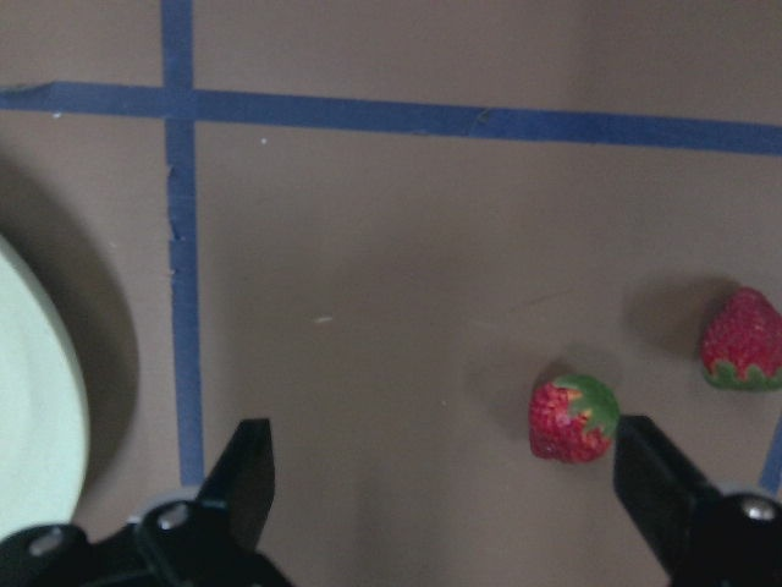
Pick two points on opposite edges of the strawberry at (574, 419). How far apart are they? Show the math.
Physical size ≈ 3.1 cm
Endpoints: (574, 376), (574, 462)
Size in the image = 462 - 376 = 86 px
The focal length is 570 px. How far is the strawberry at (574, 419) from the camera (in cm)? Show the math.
Distance = focal length · physical size / size in the image = 570 · 3.1 / 86 = 20.5 cm
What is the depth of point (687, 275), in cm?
20.8
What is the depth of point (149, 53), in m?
0.18
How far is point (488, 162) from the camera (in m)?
0.19
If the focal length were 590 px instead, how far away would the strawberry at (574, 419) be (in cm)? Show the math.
Distance = focal length · physical size / size in the image = 590 · 3.1 / 86 = 21.3 cm
